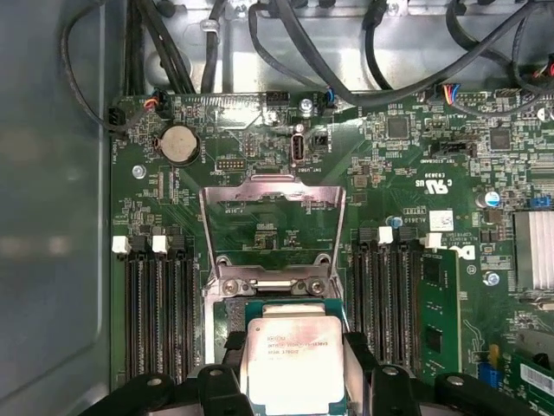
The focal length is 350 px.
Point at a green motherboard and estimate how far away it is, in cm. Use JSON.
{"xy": [439, 298], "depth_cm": 16.6}
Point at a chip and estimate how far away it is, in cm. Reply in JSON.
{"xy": [396, 123], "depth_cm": 19.4}
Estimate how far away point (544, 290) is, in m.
0.189
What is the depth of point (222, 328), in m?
0.186
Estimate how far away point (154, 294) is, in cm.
18.6
